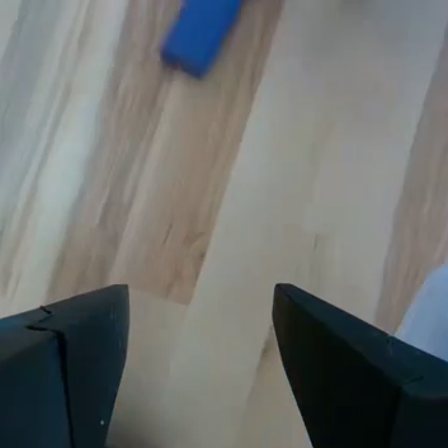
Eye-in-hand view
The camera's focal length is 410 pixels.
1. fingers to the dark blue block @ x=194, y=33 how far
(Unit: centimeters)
Around 15.6 cm to the dark blue block @ x=194, y=33.
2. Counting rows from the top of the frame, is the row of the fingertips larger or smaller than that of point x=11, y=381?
The row number is smaller for the fingertips.
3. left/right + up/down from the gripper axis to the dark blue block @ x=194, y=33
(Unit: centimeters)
To line the gripper up with the dark blue block @ x=194, y=33 in its own frame, it should move 0.5 cm right and 7.9 cm up.
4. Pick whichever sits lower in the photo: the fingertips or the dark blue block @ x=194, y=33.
The fingertips are lower in the photo.
